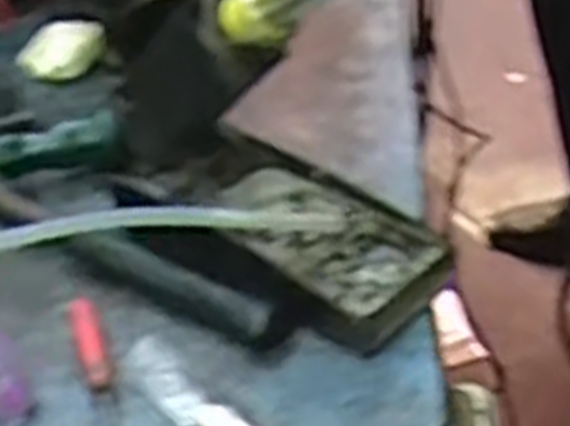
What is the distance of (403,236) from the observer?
0.573 metres

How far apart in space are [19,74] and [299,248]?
264 millimetres

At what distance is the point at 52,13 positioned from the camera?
32.05 inches

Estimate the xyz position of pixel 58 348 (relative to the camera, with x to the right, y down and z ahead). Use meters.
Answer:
(-0.101, 0.061, 0.557)

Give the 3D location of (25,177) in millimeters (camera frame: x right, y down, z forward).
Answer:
(-137, -19, 664)

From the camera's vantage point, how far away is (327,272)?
57.5 centimetres

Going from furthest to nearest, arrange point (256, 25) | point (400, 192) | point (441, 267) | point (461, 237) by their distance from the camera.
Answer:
1. point (461, 237)
2. point (400, 192)
3. point (441, 267)
4. point (256, 25)

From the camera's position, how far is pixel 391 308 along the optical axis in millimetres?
556

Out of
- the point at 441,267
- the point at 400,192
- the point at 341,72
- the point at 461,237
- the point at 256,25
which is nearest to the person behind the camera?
the point at 256,25

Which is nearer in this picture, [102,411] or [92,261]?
[102,411]

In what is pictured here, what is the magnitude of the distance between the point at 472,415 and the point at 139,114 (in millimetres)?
206

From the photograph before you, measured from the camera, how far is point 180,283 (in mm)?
564

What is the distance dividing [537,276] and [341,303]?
1.377 meters

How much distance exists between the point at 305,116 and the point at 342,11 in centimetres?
11.3

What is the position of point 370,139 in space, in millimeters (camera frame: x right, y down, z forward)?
(46, -40, 670)

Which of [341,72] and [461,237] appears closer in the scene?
[341,72]

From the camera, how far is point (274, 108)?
27.90 inches

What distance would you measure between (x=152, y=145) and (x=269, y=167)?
59mm

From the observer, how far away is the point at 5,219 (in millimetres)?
640

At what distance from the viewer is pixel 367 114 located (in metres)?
0.695

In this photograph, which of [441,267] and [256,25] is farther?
[441,267]

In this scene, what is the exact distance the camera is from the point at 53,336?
22.22 inches

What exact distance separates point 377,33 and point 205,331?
0.290 m
